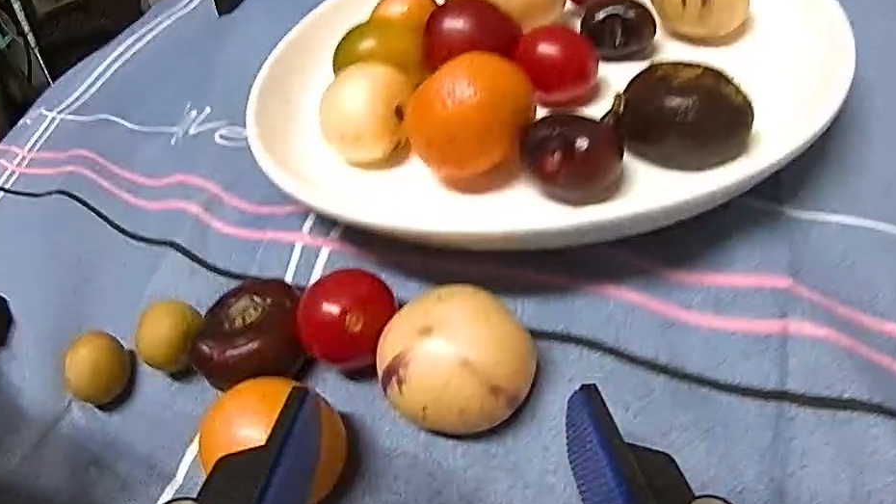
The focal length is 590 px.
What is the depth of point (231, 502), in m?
0.080
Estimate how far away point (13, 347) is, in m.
0.220
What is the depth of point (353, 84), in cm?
21.3
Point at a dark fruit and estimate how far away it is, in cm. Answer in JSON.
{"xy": [675, 114], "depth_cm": 17.3}
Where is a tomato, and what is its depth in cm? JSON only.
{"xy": [558, 57], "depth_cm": 21.0}
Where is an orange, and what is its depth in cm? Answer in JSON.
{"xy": [466, 118], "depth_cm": 18.2}
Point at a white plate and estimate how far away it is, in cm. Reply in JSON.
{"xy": [793, 62], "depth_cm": 19.5}
